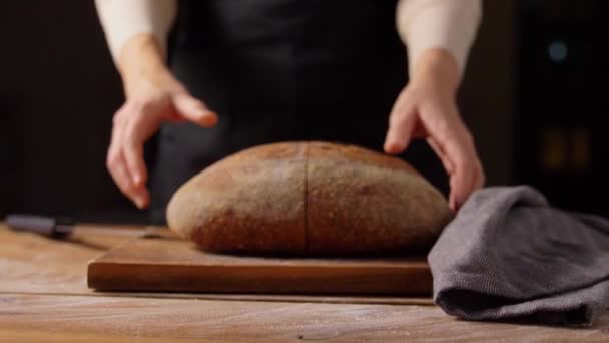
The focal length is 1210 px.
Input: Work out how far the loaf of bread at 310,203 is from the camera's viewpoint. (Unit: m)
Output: The camera is 1.216 m from the loaf of bread at 310,203.
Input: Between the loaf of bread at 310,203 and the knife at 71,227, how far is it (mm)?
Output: Roughly 386 mm in a straight line.
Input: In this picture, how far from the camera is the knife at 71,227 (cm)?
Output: Approximately 146.9 cm.
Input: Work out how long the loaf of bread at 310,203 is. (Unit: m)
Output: It comes to about 0.282 m.
